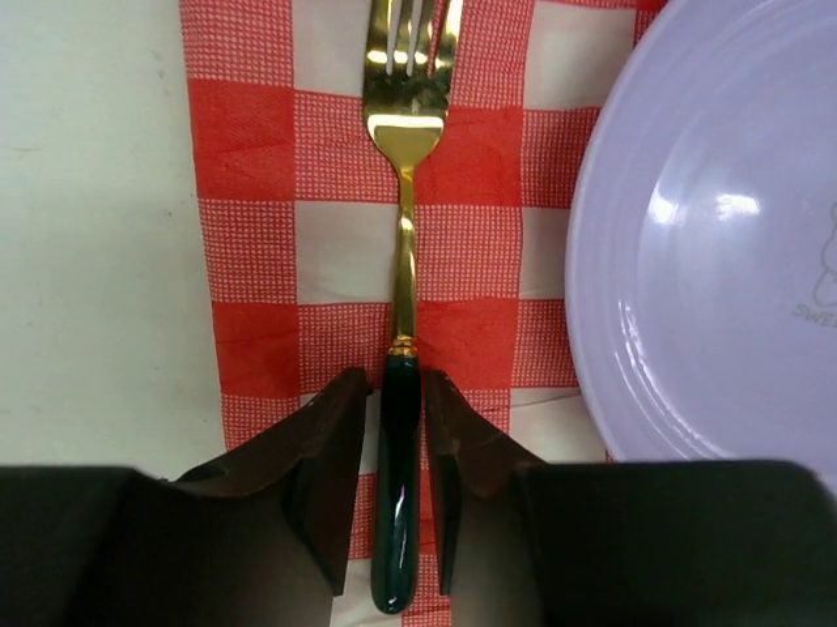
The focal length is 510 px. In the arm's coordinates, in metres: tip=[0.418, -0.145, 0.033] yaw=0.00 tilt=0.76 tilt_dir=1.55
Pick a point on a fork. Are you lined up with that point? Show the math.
Fork: pixel (406, 261)
Where the gripper would land if lowered vertically: (401, 376)
Error right in the image ≈ 0.002 m
Error up in the image ≈ 0.034 m
Image right, in the arm's axes = (cos(yaw), sin(yaw)) = (cos(0.00), sin(0.00)) = (1.000, 0.000)
Image up, in the arm's axes = (-sin(yaw), cos(yaw)) = (0.000, 1.000)
Move = error right * image right + error up * image up = 0.002 * (1.000, 0.000) + 0.034 * (0.000, 1.000) = (0.002, 0.034) m
New position = tip + move = (0.418, -0.145) + (0.002, 0.034) = (0.420, -0.111) m
Distance to move = sqrt(0.002^2 + 0.034^2) = 0.034 m
Lined up (within 0.02 m)? 0.034 >= 0.02, so no
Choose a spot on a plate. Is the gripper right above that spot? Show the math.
Plate: pixel (719, 235)
Where the gripper would land if lowered vertically: (401, 376)
Error right in the image ≈ 0.097 m
Error up in the image ≈ 0.041 m
Image right, in the arm's axes = (cos(yaw), sin(yaw)) = (cos(0.00), sin(0.00)) = (1.000, 0.000)
Image up, in the arm's axes = (-sin(yaw), cos(yaw)) = (0.000, 1.000)
Move = error right * image right + error up * image up = 0.097 * (1.000, 0.000) + 0.041 * (0.000, 1.000) = (0.097, 0.041) m
New position = tip + move = (0.418, -0.145) + (0.097, 0.041) = (0.515, -0.104) m
Distance to move = sqrt(0.097^2 + 0.041^2) = 0.105 m
Lined up (within 0.02 m)? 0.105 >= 0.02, so no
